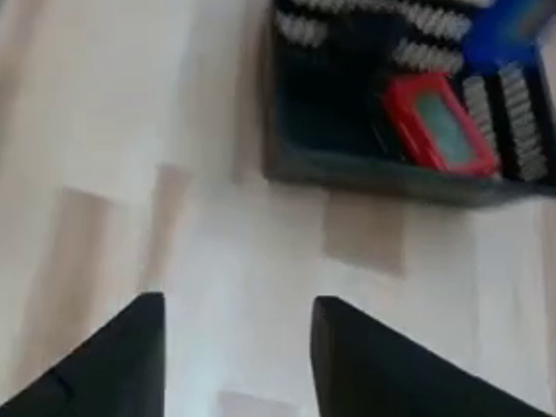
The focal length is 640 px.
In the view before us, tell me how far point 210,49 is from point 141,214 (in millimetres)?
107

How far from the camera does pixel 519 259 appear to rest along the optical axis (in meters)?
0.371

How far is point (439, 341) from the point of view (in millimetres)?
328

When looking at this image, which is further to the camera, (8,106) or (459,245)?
(459,245)

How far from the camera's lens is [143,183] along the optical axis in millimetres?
295

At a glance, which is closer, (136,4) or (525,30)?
(525,30)

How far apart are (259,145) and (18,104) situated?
12.1 centimetres

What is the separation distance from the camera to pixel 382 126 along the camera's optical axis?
14.01 inches

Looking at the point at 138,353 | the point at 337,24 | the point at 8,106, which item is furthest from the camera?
the point at 337,24

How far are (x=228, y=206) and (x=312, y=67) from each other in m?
0.091

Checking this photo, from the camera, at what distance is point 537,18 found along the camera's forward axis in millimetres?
289

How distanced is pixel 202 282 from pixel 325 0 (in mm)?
161

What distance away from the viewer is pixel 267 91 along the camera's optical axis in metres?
0.316

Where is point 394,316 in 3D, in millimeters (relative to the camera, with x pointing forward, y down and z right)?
(323, 53, 55)

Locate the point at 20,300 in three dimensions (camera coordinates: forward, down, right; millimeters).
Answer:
(250, 38, -107)

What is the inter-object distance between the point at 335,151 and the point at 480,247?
0.095 metres

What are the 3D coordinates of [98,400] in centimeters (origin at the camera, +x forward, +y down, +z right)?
(6.6, 2.1, -1.9)

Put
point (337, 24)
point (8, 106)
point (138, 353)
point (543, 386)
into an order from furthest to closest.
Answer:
1. point (543, 386)
2. point (337, 24)
3. point (8, 106)
4. point (138, 353)

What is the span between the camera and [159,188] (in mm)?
297

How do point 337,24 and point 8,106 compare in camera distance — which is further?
point 337,24

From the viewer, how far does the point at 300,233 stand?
319 mm

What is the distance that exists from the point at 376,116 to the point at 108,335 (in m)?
0.292

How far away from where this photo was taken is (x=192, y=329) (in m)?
0.277
